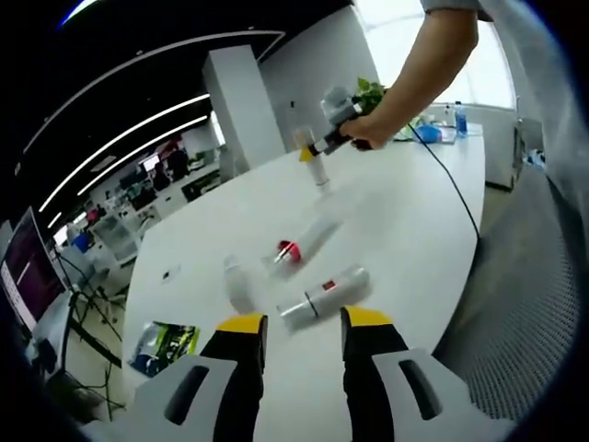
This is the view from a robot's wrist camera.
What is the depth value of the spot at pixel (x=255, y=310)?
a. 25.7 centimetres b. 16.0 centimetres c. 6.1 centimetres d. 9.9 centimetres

a.

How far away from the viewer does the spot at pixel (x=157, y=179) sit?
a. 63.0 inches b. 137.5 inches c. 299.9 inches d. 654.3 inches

b.

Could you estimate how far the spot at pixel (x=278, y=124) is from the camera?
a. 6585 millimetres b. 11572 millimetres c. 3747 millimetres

c.

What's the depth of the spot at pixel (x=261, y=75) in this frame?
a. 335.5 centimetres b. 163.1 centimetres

a.

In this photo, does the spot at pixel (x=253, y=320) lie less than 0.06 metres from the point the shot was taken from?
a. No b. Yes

a.

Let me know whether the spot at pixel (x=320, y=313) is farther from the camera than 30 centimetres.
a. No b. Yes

a.

